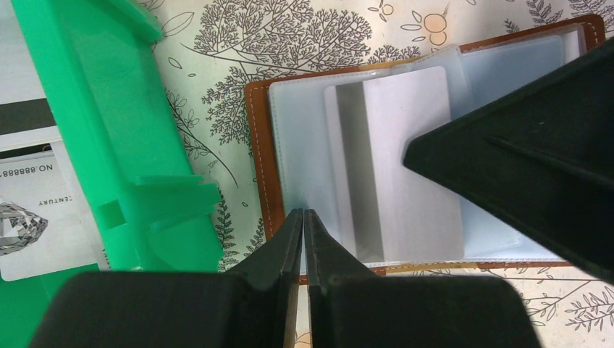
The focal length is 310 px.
I'm trying to tell which is farther from the camera, the spot at pixel [494, 87] or the spot at pixel [258, 72].
=> The spot at pixel [258, 72].
I'm trying to tell which is farther from the camera, the white printed card at [37, 210] or the spot at pixel [464, 80].
=> The white printed card at [37, 210].
I'm trying to tell which is farther from the camera, the spot at pixel [402, 27] or the spot at pixel [62, 47].
=> The spot at pixel [402, 27].
Could you estimate how far the spot at pixel [229, 260] is from the camera?
=> Approximately 162 mm.
